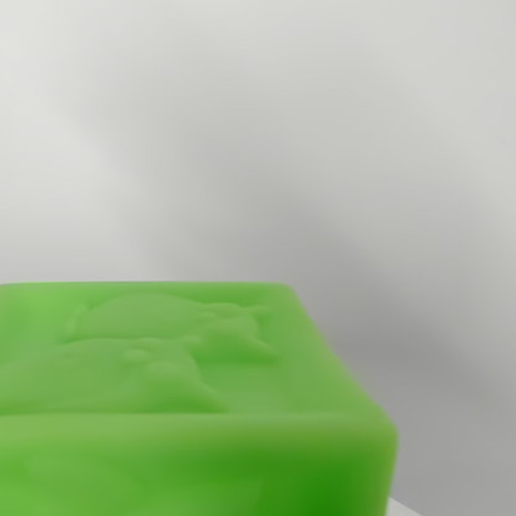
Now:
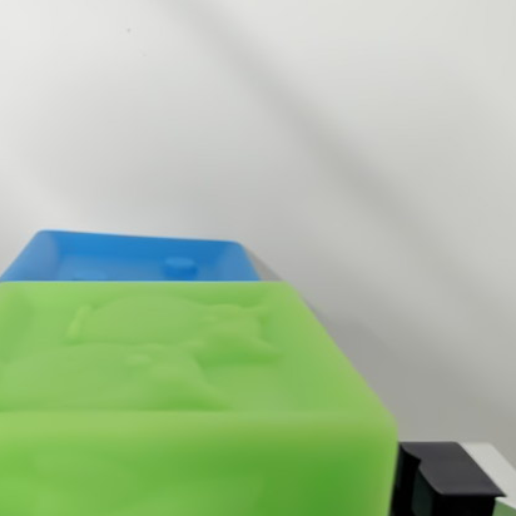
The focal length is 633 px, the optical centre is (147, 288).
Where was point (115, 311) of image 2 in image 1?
moved
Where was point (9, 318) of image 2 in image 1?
moved
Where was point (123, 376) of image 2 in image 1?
moved
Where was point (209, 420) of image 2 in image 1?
moved
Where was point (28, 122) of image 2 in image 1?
hidden
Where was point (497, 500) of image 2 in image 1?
out of view
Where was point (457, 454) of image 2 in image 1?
out of view
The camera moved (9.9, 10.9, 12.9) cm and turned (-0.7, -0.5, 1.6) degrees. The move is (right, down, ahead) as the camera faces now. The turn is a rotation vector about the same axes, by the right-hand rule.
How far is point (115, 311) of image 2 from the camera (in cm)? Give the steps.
In image 1: it moved, so can't triangulate
Depth ≈ 9.5 cm
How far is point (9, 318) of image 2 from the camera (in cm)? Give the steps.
In image 1: it moved, so can't triangulate
Depth ≈ 9.2 cm
